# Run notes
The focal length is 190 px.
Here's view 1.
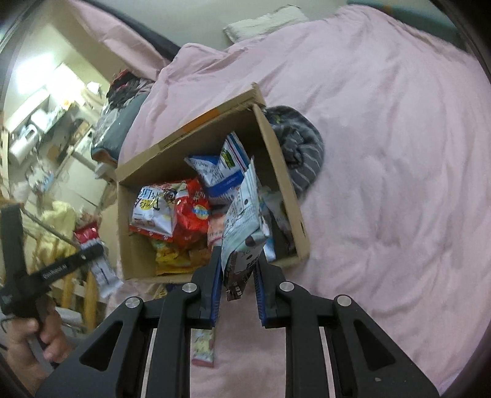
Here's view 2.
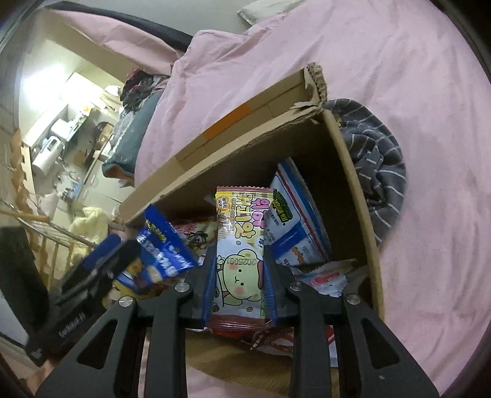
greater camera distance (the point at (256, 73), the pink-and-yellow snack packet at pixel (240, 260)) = point at (256, 73)
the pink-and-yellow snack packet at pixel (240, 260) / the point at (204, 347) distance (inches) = 6.5
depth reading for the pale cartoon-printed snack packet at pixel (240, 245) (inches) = 4.3
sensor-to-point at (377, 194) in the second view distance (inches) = 5.7
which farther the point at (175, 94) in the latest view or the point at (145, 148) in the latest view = point at (175, 94) in the latest view
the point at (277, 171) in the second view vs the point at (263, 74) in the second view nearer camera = point at (277, 171) in the second view
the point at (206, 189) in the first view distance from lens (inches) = 10.1
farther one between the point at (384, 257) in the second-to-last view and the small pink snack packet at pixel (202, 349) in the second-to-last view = small pink snack packet at pixel (202, 349) in the second-to-last view
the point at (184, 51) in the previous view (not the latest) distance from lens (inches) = 28.7
